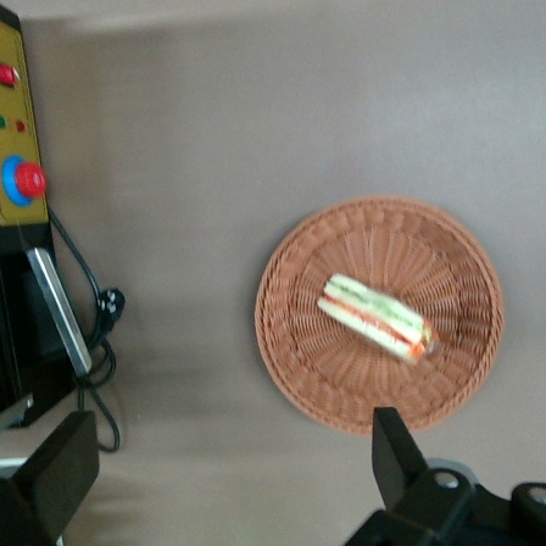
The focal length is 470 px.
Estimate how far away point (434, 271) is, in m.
0.593
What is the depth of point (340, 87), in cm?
58.2
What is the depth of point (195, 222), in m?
0.611
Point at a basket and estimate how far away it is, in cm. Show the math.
Location: (301, 352)
Edges: (255, 323), (503, 305)
Size in pixels = √((503 - 255)² + (323 - 305)²) = 249 px
True size ≈ 29.6 cm
Distance from the camera = focal length × true size / size in pixels = 470 × 29.6 / 249 = 55.9 cm
